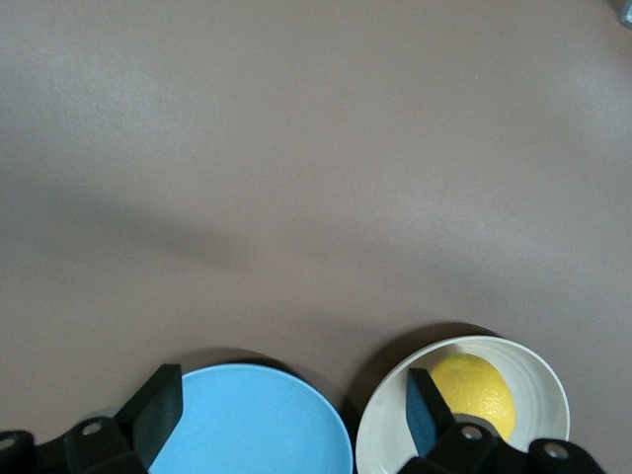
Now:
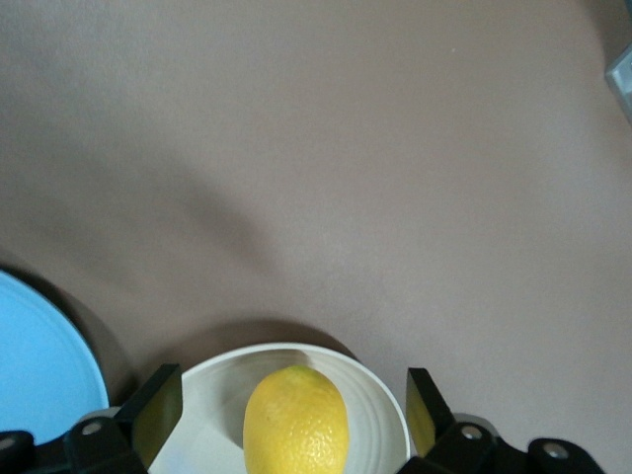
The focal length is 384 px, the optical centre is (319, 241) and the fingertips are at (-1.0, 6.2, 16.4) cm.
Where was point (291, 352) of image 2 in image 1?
[445, 347]
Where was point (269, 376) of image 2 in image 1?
[435, 369]
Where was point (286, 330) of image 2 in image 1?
[435, 332]
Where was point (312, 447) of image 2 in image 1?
[488, 408]
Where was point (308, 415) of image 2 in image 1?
[476, 387]
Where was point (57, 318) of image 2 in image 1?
[286, 377]
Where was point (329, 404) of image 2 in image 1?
[487, 375]
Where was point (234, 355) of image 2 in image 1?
[406, 364]
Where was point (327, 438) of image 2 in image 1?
[496, 399]
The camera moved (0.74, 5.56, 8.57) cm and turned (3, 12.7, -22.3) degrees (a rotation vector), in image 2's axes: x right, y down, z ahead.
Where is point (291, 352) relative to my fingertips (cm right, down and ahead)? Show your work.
Same point in image 1: (445, 347)
Lens distortion: small
Without the rotation = (445, 347) rotated by (-3, -12.7, 22.3) degrees = (307, 388)
Disparity in y = 388 - 352 = 36 px
Pixels from centre = 388 - 241 = 147 px
Depth = (focal length · move down - pixels from centre · move ahead) / disparity = (384 · 5.56 - 147 · 8.57) / 36 = (2135.04 - 1259.79) / 36 = 875.25 / 36 = 24.3 cm
Right of the camera = (x - centre x) · depth / focal length = (291 - 319) · 24.3 / 384 = -1.8 cm
Down from the camera = (y - centre y) · depth / focal length = (352 - 241) · 24.3 / 384 = 7.0 cm
Offset = (right, down, depth) - fingertips = (-1.8, 7.0, 24.3) - (-1.0, 6.2, 16.4) = (-0.8, 0.8, 7.9) cm
Between the fingers? no
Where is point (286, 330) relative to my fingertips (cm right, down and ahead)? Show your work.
Same point in image 1: (435, 332)
Lens distortion: small
Without the rotation = (435, 332) rotated by (-3, -12.7, 22.3) degrees = (304, 371)
Disparity in y = 371 - 330 = 41 px
Pixels from centre = 371 - 241 = 130 px
Depth = (focal length · move down - pixels from centre · move ahead) / disparity = (384 · 5.56 - 130 · 8.57) / 41 = (2135.04 - 1114.1) / 41 = 1020.94 / 41 = 24.9 cm
Right of the camera = (x - centre x) · depth / focal length = (286 - 319) · 24.9 / 384 = -2.1 cm
Down from the camera = (y - centre y) · depth / focal length = (330 - 241) · 24.9 / 384 = 5.8 cm
Offset = (right, down, depth) - fingertips = (-2.1, 5.8, 24.9) - (-1.0, 6.2, 16.4) = (-1.1, -0.4, 8.5) cm
Between the fingers? no
